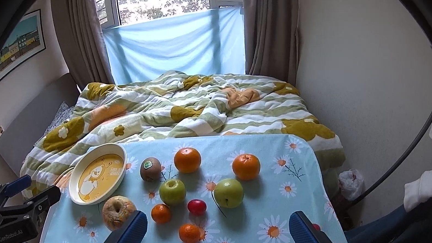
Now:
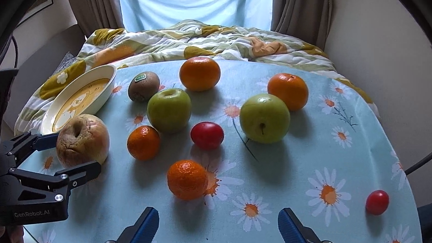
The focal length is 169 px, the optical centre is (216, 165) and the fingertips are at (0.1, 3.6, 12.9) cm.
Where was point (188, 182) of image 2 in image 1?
[190, 236]
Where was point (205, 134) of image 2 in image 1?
[196, 207]
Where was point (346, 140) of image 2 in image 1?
[291, 191]
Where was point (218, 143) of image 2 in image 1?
[203, 211]
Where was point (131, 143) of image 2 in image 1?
[153, 215]
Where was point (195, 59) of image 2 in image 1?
[183, 150]
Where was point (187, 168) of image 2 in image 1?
[189, 229]
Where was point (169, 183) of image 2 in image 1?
[180, 236]
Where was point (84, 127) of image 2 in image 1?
[122, 207]
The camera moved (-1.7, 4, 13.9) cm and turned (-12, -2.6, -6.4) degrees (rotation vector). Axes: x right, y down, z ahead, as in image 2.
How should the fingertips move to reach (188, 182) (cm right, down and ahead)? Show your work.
Match in image 1: (190, 236)
Lens distortion: too large to triangulate
Depth by eye: about 13.3 cm
Right of the camera = (x - centre x) * depth / focal length = (188 - 216) * 13.3 / 169 = -2.2 cm
Down from the camera = (y - centre y) * depth / focal length = (182 - 165) * 13.3 / 169 = 1.3 cm
Offset = (right, down, depth) - fingertips = (-2.2, 1.3, 13.3) - (0.1, 3.6, 12.9) = (-2.3, -2.3, 0.4) cm
Between the fingers? no
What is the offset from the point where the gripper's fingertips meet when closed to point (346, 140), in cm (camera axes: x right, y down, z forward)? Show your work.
Match in image 1: (291, 191)
Lens distortion: too large to triangulate
Depth by eye: about 18.7 cm
Right of the camera: about 18.5 cm
Down from the camera: about -3.6 cm
Offset = (right, down, depth) - fingertips = (18.5, -3.6, 18.7) - (0.1, 3.6, 12.9) = (18.4, -7.2, 5.8) cm
Between the fingers? no
